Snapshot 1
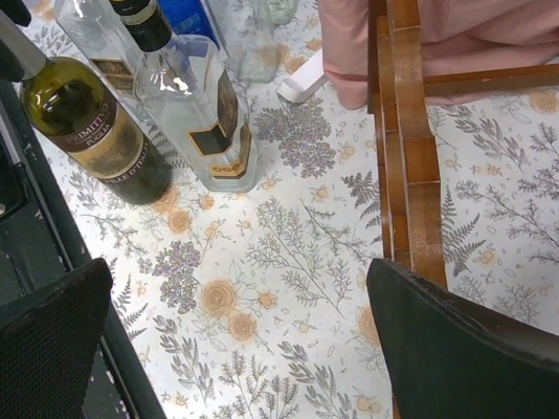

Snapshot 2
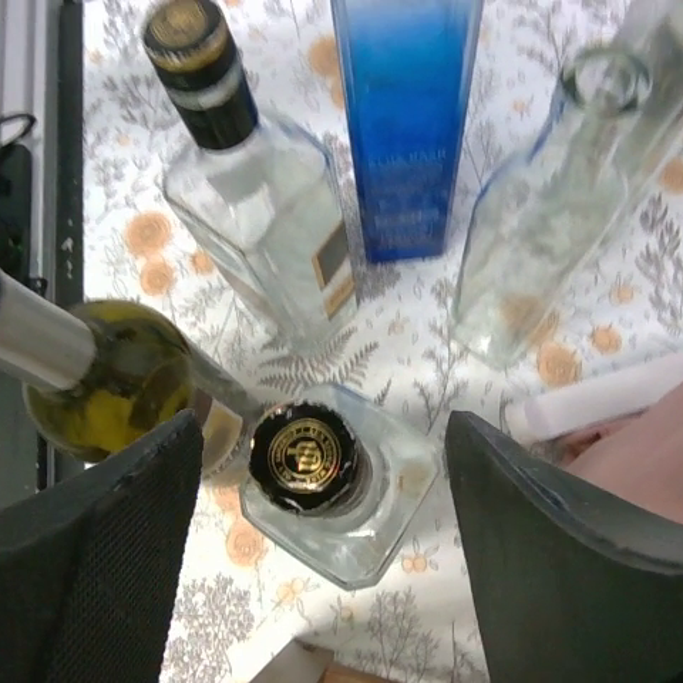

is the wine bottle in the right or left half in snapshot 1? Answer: Left
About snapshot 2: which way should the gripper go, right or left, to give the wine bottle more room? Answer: Right
